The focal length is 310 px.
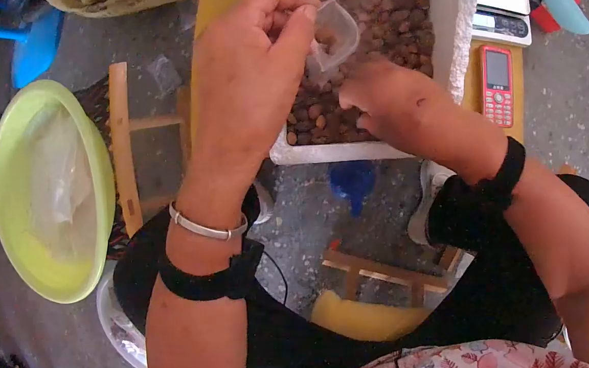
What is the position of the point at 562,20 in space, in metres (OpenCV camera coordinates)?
(0.605, -0.428, 0.470)

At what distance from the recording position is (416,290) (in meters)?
0.70

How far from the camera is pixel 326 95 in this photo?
37.0 cm

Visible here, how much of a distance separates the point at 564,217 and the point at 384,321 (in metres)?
0.31

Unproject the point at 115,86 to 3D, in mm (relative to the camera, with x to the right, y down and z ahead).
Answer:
(-305, -160, 440)

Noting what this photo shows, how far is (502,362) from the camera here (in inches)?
8.12

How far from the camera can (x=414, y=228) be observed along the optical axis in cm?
70.0

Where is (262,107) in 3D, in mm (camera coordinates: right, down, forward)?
(-20, -44, 179)

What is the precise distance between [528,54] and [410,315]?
742mm

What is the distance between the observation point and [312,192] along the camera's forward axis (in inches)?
29.39

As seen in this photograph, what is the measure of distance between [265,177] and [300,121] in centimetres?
36.6

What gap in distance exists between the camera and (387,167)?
72.3 centimetres

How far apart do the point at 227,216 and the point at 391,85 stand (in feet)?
0.61

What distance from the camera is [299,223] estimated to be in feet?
2.49

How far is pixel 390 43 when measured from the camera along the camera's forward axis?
34.3 centimetres

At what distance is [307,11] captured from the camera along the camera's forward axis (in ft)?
0.66
